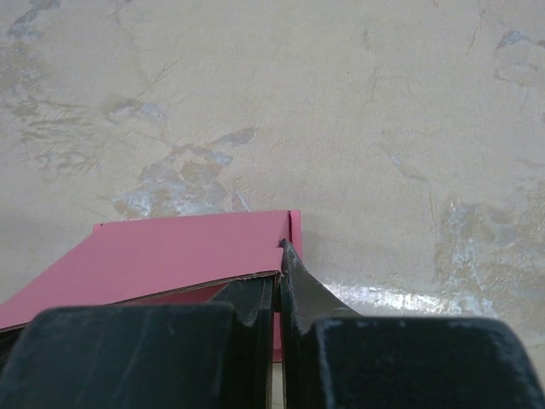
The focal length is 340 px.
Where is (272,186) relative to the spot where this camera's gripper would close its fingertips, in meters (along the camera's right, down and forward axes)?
(-0.004, -0.035, 0.091)

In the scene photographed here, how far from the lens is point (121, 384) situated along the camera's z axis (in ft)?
0.096

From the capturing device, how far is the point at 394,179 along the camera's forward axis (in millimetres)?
239

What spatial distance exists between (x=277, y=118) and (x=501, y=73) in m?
0.185

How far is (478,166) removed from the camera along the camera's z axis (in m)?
0.240

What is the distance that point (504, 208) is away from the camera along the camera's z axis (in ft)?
0.751

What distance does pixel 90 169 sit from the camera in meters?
0.250

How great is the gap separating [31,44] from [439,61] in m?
0.354

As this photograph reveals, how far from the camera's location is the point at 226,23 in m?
0.296

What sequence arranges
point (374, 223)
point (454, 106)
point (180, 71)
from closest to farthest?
point (374, 223) < point (454, 106) < point (180, 71)

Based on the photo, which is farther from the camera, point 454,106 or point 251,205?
point 454,106

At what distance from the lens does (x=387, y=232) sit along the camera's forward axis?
0.741 feet

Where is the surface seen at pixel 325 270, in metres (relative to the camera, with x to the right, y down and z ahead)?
(0.030, 0.040, 0.218)

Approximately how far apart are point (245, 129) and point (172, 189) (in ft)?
0.235

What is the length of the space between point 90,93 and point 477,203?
12.23 inches

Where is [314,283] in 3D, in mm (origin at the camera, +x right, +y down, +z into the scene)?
(10, 21, 97)

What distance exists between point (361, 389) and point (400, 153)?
23.9cm

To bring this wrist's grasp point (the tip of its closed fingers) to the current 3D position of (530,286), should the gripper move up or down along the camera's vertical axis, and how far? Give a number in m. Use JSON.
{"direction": "down", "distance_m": 0.031}

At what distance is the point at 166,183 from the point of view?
0.244 meters

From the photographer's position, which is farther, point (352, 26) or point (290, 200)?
point (352, 26)

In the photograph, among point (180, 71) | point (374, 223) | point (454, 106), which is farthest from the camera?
point (180, 71)

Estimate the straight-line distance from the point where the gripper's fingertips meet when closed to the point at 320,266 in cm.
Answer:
7.8

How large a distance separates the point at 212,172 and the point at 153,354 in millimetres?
222

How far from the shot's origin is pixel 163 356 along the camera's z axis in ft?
0.101

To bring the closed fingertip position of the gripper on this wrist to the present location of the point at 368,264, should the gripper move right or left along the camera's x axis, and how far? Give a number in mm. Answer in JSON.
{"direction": "right", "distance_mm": 60}

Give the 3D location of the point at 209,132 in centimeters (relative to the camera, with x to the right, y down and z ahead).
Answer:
(-5.3, -5.9, 25.7)
